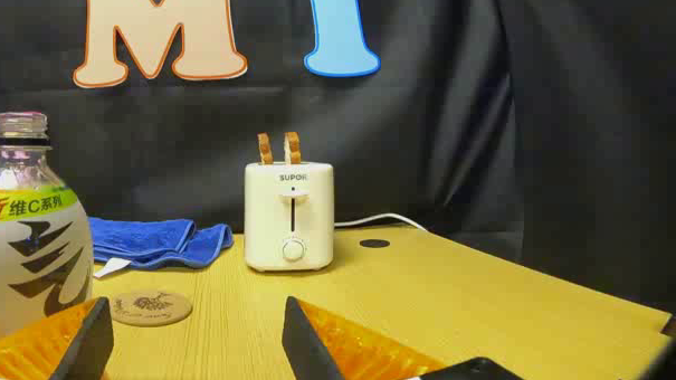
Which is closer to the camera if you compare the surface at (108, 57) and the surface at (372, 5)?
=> surface at (108, 57)
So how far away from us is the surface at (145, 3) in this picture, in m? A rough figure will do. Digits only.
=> 0.57
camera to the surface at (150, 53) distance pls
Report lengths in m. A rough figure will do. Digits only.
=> 0.60
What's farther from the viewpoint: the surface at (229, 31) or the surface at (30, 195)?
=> surface at (229, 31)
